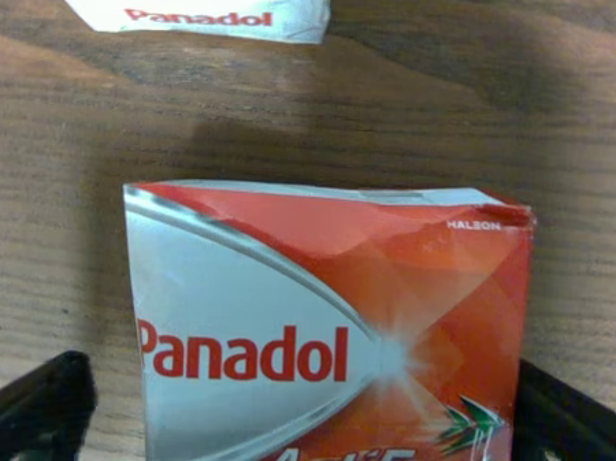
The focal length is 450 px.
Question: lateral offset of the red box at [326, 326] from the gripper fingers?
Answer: right by 0.9 cm

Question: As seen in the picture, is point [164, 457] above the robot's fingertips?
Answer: no

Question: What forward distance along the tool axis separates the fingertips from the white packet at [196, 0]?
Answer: ~1.7 cm

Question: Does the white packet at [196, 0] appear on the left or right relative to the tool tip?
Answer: left

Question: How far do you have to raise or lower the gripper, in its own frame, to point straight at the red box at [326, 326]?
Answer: up by 2.5 cm

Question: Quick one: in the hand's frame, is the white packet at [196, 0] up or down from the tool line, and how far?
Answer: up by 7.2 cm

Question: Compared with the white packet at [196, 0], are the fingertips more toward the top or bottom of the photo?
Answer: bottom

